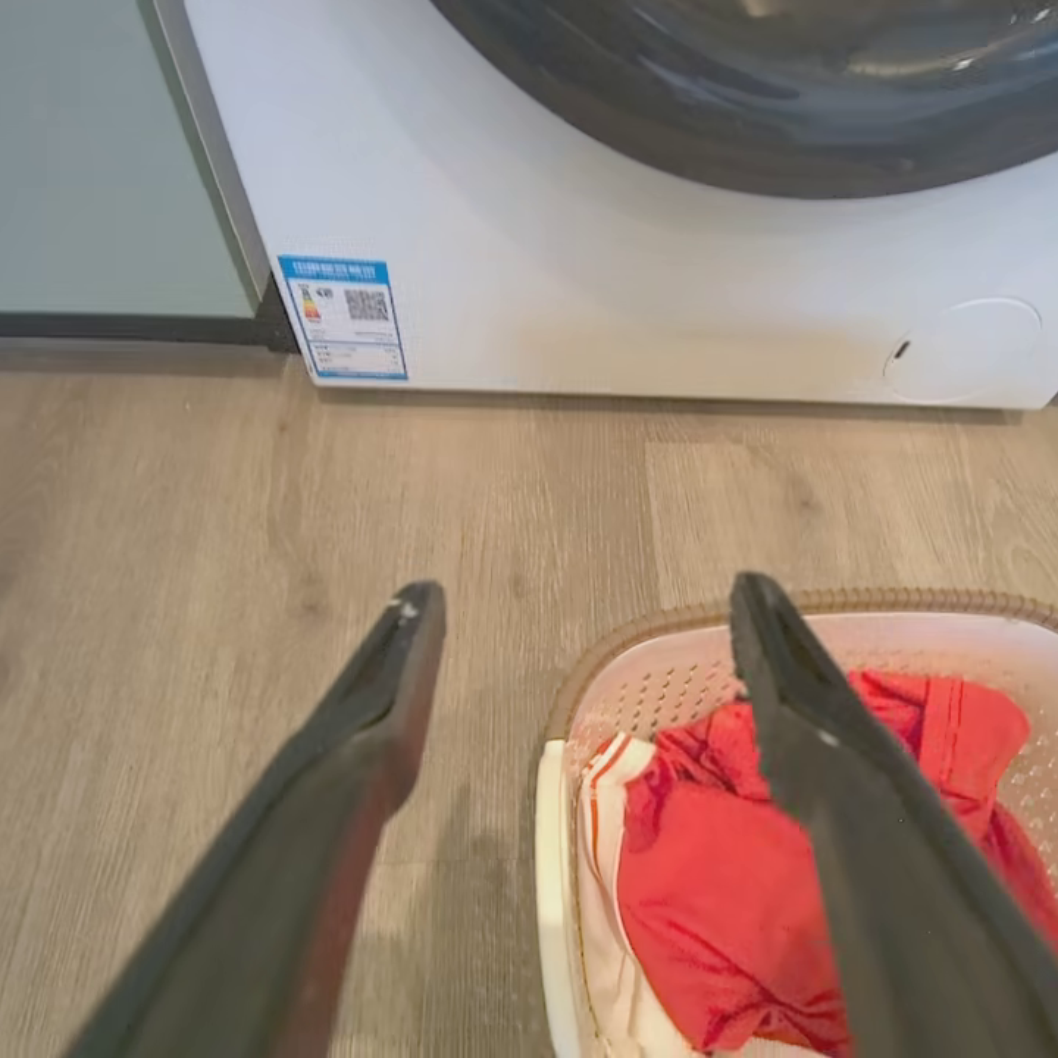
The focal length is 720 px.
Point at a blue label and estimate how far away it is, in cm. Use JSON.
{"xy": [346, 316], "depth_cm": 49.1}
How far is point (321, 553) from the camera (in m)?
0.512
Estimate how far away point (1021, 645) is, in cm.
36.6
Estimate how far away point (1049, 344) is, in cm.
54.3
